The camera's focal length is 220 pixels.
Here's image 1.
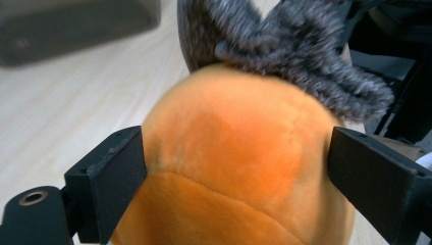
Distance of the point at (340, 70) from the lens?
~4.0 inches.
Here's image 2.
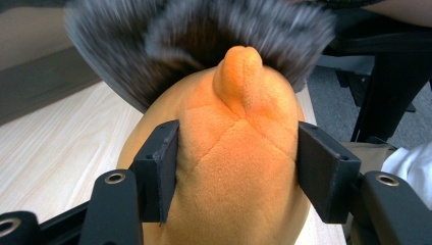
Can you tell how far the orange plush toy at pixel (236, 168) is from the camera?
~3.2 inches.
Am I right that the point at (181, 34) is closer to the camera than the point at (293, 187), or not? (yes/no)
No.
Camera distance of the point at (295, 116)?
~3.5 inches.
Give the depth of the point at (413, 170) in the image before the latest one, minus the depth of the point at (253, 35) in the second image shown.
-1.6 inches.
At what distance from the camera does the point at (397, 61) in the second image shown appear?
~13.1 inches.
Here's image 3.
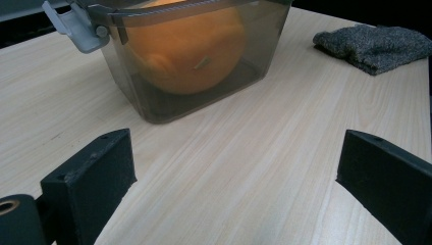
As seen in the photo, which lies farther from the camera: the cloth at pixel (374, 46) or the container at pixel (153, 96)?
The cloth.
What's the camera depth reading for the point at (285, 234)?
~6.8 inches.
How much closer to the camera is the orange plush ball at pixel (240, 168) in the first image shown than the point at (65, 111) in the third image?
7.2 inches.
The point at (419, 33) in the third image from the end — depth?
~10.0 inches.
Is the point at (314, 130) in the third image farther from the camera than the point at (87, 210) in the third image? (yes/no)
Yes.
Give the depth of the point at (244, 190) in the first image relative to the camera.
~3.2 inches.
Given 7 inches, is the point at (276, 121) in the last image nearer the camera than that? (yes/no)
No.
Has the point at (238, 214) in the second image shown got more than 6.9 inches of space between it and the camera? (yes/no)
No.
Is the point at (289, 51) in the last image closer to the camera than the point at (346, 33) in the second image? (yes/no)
No.
